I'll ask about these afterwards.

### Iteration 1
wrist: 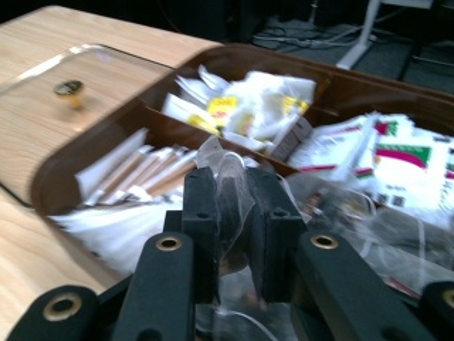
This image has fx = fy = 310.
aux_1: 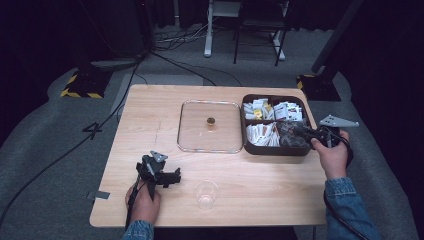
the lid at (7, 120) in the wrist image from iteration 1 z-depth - 0.34 metres

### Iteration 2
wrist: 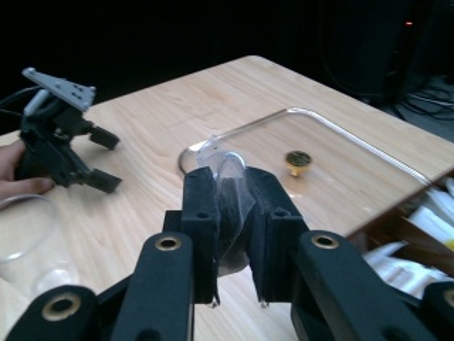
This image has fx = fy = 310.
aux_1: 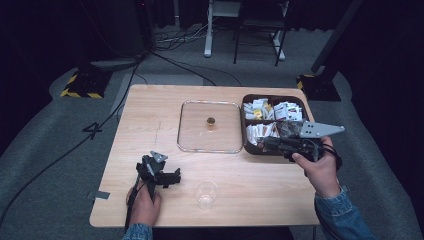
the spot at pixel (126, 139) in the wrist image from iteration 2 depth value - 0.48 metres
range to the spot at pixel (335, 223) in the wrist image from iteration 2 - 0.35 metres

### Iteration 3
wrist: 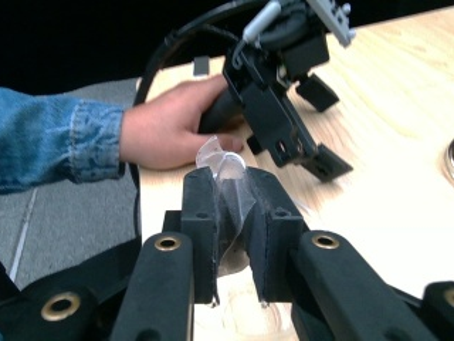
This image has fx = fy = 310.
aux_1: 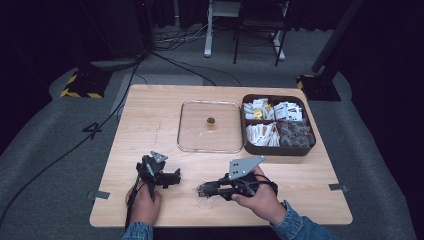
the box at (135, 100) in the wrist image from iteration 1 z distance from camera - 0.26 metres
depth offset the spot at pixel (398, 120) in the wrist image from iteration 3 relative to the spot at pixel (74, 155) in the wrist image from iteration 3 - 0.06 metres
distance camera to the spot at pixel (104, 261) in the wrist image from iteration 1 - 0.18 metres
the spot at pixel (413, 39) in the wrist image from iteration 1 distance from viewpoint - 2.00 metres
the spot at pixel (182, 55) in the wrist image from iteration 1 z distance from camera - 0.44 metres
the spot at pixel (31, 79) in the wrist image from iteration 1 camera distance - 0.41 metres
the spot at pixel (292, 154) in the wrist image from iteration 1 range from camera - 0.28 metres
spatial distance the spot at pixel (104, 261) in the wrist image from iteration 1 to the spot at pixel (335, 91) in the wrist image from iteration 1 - 0.25 metres
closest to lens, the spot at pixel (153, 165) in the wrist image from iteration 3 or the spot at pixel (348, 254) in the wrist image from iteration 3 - the spot at pixel (348, 254) in the wrist image from iteration 3
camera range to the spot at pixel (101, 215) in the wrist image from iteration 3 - 1.03 metres
